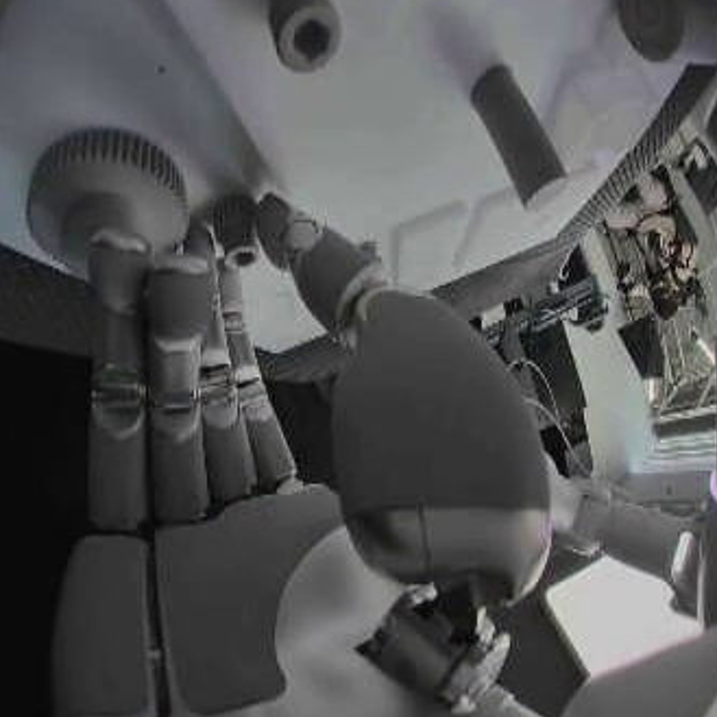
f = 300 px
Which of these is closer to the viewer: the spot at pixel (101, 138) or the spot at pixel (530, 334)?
the spot at pixel (101, 138)
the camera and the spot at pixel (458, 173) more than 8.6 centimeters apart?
yep
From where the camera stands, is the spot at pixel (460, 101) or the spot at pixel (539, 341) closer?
the spot at pixel (460, 101)
